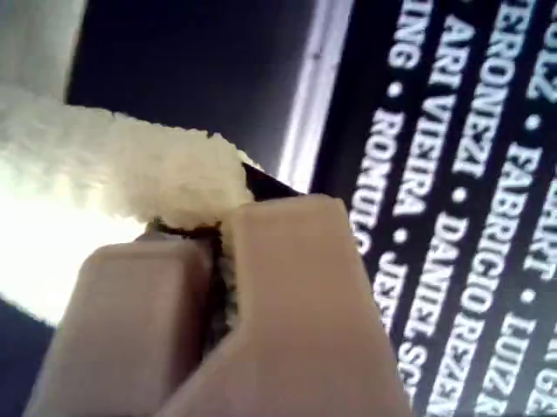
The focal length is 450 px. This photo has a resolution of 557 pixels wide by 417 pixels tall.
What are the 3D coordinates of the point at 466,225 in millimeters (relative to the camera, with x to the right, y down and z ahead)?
(178, -1, 437)

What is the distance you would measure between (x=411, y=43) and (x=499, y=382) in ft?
1.142

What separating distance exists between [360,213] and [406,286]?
91mm

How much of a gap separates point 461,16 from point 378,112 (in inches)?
4.54

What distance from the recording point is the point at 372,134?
18.15 inches

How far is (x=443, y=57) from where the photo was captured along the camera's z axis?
42.5 cm

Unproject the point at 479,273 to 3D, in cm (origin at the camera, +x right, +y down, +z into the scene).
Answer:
(19.1, 4.6, 43.8)

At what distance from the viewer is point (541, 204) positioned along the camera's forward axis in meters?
0.409

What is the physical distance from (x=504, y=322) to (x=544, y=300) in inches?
1.67

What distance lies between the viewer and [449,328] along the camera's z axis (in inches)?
17.96

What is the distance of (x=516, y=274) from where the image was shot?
0.425 meters

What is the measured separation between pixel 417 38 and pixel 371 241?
20.8 cm

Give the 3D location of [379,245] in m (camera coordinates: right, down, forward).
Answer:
(0.100, 0.020, 0.475)

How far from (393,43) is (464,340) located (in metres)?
0.307

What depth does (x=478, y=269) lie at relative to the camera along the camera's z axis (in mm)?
438

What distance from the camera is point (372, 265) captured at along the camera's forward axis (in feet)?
1.576

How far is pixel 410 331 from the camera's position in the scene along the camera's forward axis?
1.552ft

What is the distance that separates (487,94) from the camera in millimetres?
415
